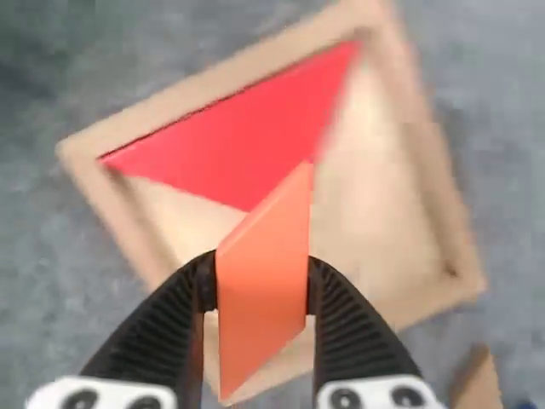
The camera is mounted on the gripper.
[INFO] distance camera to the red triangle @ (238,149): 14.0 centimeters.
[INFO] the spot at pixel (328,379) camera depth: 7.8 centimeters.
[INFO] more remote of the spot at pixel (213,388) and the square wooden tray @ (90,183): The spot at pixel (213,388).
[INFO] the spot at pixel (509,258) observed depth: 17.4 centimeters.
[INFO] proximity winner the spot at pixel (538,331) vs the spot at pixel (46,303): The spot at pixel (46,303).
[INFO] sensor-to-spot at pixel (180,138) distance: 13.6 centimeters.
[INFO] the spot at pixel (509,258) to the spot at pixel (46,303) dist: 19.7 centimeters.
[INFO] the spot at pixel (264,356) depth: 12.3 centimeters.
